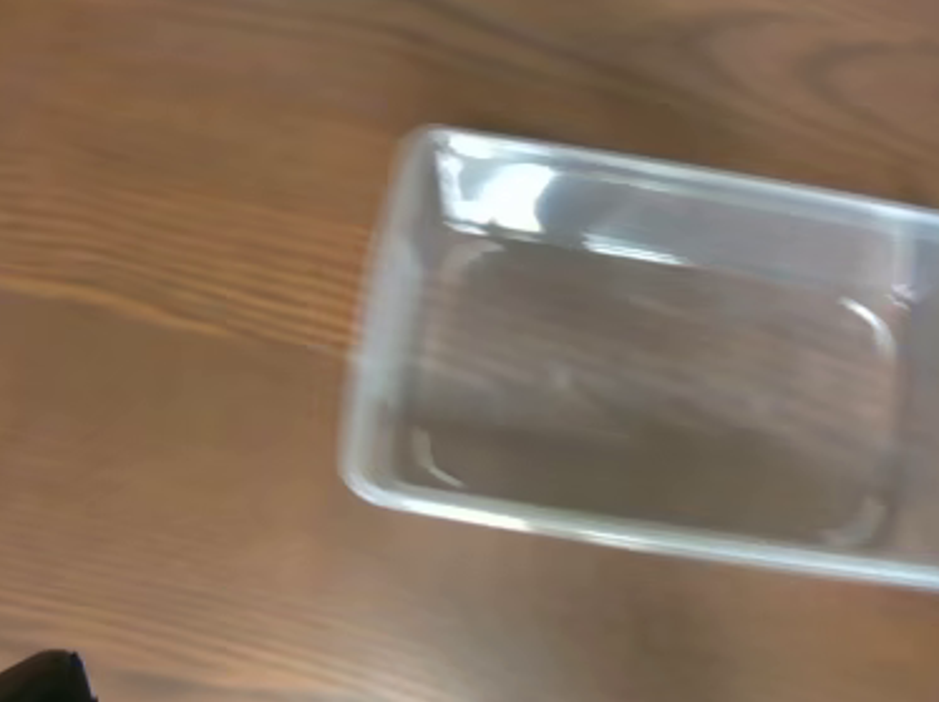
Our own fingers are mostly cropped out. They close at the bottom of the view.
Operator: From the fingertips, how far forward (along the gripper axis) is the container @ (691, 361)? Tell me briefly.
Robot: Close to 15.1 inches.
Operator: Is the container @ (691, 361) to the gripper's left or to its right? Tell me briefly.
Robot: It's right for the container @ (691, 361).
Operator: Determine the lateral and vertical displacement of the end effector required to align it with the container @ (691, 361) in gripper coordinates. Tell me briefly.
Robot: Shift 3.3 inches right and 5.0 inches down.
